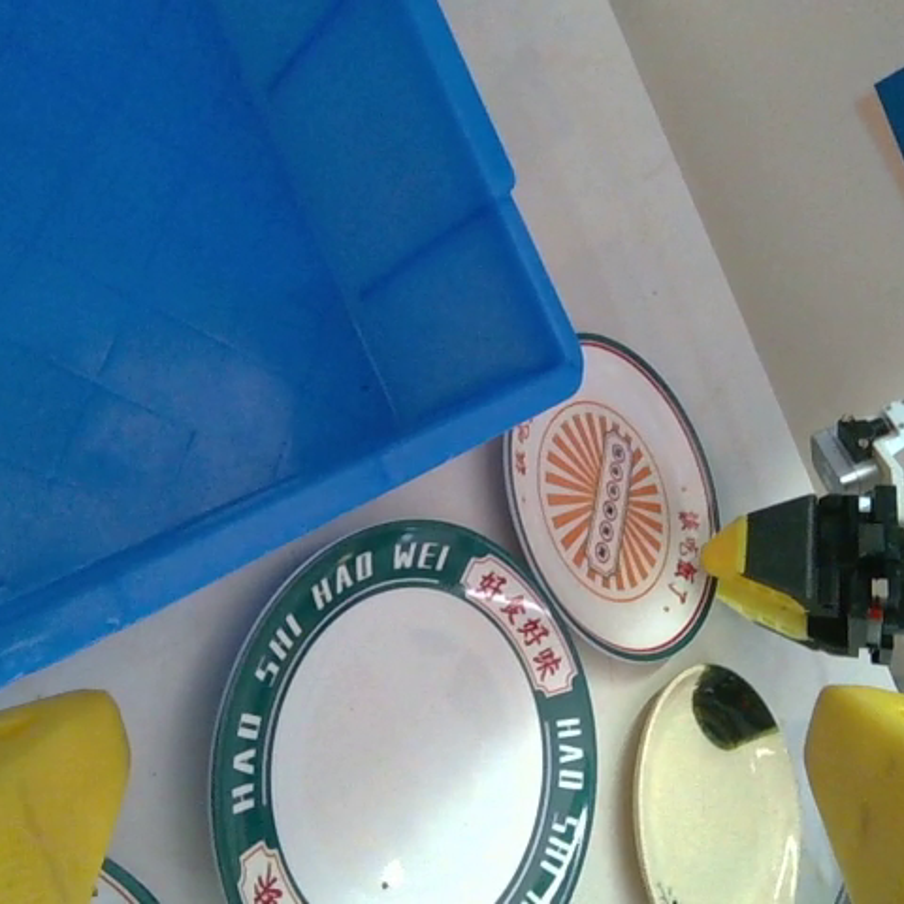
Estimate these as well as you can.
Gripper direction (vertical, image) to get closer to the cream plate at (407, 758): down.
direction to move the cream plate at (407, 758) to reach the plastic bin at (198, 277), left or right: left
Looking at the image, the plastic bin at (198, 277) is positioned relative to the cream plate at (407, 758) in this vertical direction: up.
